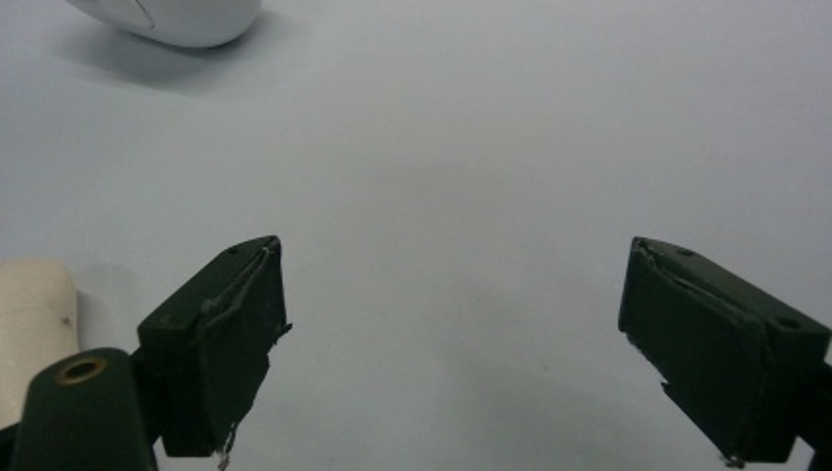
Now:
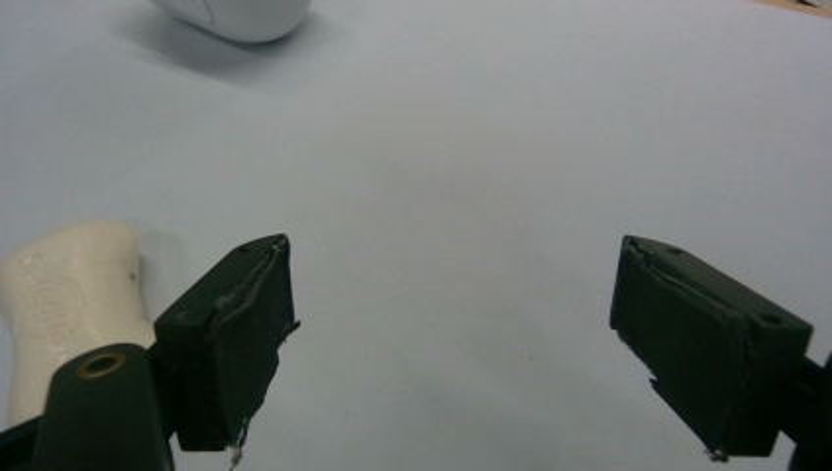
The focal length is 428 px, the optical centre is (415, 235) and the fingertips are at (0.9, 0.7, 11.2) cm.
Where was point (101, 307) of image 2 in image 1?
[20, 364]
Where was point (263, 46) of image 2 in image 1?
[215, 50]
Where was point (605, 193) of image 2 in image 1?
[609, 185]
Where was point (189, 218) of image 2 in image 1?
[139, 246]
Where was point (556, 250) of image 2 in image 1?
[557, 249]
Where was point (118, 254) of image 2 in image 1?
[47, 296]
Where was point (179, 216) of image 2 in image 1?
[128, 245]
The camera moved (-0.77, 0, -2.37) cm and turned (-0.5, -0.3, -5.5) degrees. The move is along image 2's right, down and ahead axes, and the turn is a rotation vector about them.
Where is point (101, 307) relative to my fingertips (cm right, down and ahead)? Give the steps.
In image 1: (20, 364)
Lens distortion: small
Corrected for the turn = (20, 364) rotated by (0.5, 0.3, 5.5) degrees = (15, 321)
Shift in x = 15 - 101 = -86 px
Pixels from centre = 15 - 415 = -400 px
Depth = (focal length * move right - pixels from centre * move ahead) / shift = (428 * (-0.77) - (-400) * (-2.37)) / (-86) = (-329.56 - 948) / (-86) = -1277.56 / (-86) = 14.9 cm
Right of the camera ~ -11.1 cm
Down from the camera ~ 2.5 cm
Offset = (right, down, depth) - fingertips = (-11.1, 2.5, 14.9) - (0.9, 0.7, 11.2) = (-12.0, 1.8, 3.7) cm
Between the fingers? no
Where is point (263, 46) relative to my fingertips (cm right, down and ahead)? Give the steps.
In image 1: (215, 50)
Lens distortion: small
Corrected for the turn = (215, 50) rotated by (0.5, 0.3, 5.5) degrees = (236, 28)
Shift in x = 236 - 263 = -27 px
Pixels from centre = 236 - 415 = -179 px
Depth = (focal length * move right - pixels from centre * move ahead) / shift = (428 * (-0.77) - (-179) * (-2.37)) / (-27) = (-329.56 - 424.23) / (-27) = -753.79 / (-27) = 27.9 cm
Right of the camera = (x - centre x) * depth / focal length = (263 - 415) * 27.9 / 428 = -9.9 cm
Down from the camera = (y - centre y) * depth / focal length = (46 - 235) * 27.9 / 428 = -12.3 cm
Offset = (right, down, depth) - fingertips = (-9.9, -12.3, 27.9) - (0.9, 0.7, 11.2) = (-10.8, -13.0, 16.7) cm
Between the fingers? no
